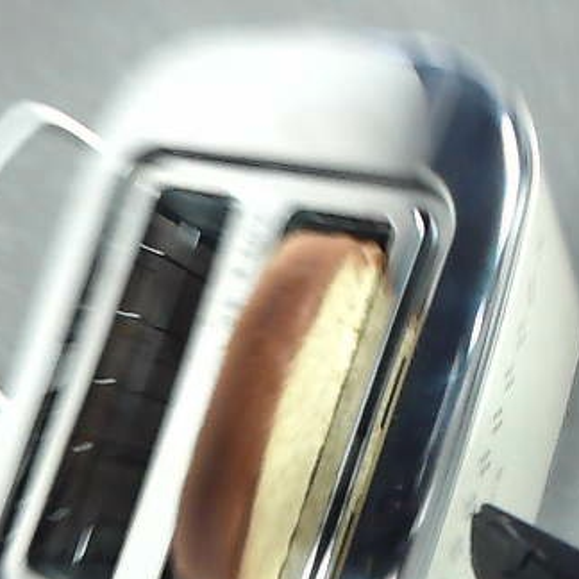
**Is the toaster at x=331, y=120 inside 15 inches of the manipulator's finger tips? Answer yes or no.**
yes

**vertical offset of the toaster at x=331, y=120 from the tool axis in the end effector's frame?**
up 2.2 inches

